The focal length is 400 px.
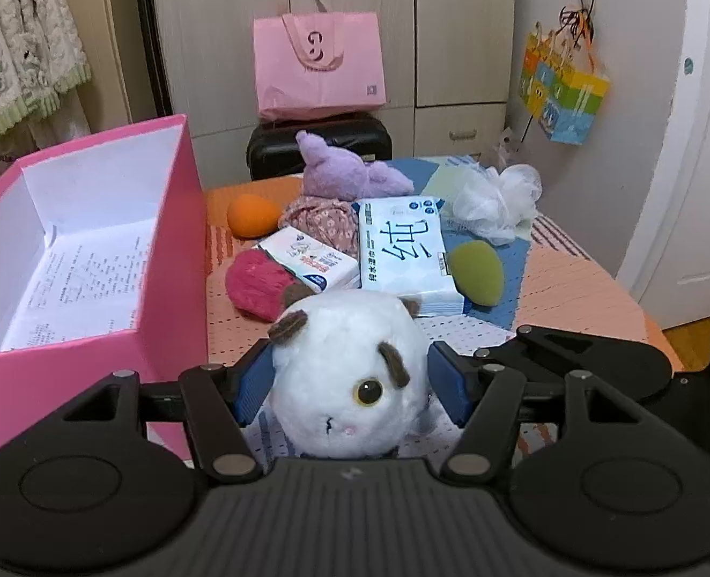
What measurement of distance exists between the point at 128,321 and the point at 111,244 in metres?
0.125

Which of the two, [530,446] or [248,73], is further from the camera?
[248,73]

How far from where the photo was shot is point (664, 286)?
0.884 meters

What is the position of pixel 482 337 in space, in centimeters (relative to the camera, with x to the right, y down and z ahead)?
(8.8, 3.5, 26.7)

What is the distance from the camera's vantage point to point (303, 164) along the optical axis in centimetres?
89.6

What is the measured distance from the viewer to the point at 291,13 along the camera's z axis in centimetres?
83.5

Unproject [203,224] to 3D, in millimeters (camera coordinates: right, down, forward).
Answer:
(-141, -58, 352)

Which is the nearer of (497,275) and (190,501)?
(190,501)

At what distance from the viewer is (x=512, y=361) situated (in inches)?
6.82

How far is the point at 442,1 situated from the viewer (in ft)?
2.927

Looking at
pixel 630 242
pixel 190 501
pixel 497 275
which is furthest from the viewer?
pixel 630 242

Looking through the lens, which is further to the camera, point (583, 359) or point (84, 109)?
point (84, 109)

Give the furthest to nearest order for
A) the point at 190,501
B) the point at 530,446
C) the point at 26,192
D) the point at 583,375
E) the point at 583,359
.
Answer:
the point at 26,192 > the point at 530,446 > the point at 583,359 > the point at 583,375 > the point at 190,501

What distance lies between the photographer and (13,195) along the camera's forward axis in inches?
11.10

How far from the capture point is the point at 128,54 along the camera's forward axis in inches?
35.34

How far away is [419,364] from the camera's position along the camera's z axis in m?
0.148

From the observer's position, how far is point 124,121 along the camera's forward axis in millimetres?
990

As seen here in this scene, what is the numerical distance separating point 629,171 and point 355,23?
29.13 inches

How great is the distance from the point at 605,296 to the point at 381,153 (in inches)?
28.77

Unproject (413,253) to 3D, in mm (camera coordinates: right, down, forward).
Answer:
(44, -27, 302)

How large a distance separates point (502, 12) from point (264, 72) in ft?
2.460

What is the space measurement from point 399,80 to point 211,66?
0.528 metres

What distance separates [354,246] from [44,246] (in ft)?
1.128
